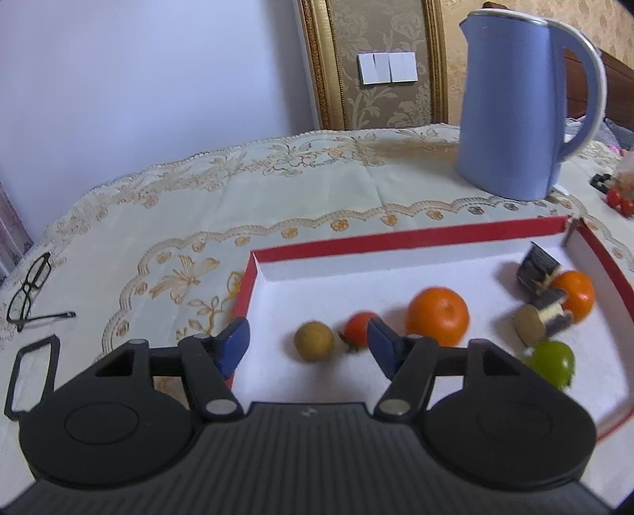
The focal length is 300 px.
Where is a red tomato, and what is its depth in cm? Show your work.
Position in the image: (359, 327)
Edges: (351, 346), (364, 311)
Span in pixels = √((364 − 351)² + (346 − 311)²) = 37 px
Real span ≈ 2.4 cm
Depth = focal length × real span ÷ span in pixels = 300 × 2.4 ÷ 37 = 19.5 cm
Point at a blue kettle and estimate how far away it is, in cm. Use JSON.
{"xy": [519, 107], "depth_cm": 23.3}
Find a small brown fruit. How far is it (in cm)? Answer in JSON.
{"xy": [313, 341], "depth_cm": 17.9}
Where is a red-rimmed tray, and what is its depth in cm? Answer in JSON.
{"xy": [396, 240], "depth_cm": 22.8}
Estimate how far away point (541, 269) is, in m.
0.17
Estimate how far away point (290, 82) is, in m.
0.75
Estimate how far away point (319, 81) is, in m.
0.68
